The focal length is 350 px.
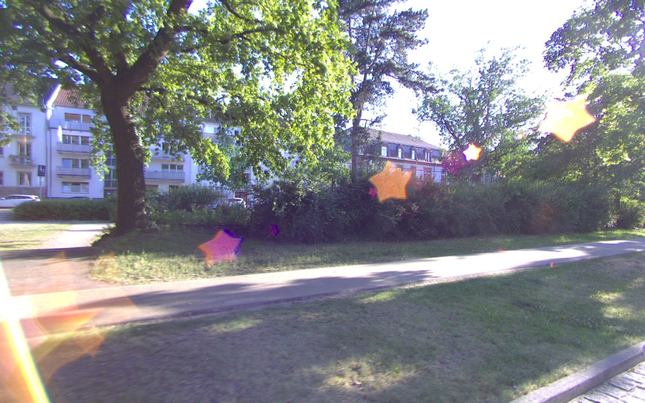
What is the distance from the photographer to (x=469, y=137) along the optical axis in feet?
149

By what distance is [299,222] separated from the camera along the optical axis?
9257 mm

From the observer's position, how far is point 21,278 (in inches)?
213

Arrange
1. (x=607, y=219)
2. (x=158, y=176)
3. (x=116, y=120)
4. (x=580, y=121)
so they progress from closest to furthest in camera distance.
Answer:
(x=116, y=120) < (x=607, y=219) < (x=580, y=121) < (x=158, y=176)

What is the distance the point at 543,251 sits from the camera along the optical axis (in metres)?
9.90

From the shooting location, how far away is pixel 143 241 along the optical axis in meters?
7.93

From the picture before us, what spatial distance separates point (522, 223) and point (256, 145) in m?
11.5

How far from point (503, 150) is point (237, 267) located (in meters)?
46.9

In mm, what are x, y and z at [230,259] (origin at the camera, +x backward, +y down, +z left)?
(-6957, 1121, 1835)

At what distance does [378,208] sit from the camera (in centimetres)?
1023

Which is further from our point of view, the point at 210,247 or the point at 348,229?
the point at 348,229

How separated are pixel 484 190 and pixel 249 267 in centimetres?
1054

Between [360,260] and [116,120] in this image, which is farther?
[116,120]

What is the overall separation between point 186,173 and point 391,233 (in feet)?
139

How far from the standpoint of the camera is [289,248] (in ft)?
27.5

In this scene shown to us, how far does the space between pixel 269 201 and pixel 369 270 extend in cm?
380

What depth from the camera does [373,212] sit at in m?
10.3

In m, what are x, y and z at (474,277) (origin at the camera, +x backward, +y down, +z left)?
(-6.27, 1.32, -2.75)

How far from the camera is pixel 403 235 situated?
11307mm

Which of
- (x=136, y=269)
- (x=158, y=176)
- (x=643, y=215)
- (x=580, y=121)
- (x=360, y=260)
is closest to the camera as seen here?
(x=136, y=269)

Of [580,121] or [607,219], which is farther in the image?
[580,121]

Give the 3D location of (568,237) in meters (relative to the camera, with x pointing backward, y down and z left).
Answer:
(-13.98, 1.41, -9.92)

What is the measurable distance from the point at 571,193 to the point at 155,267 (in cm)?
1871
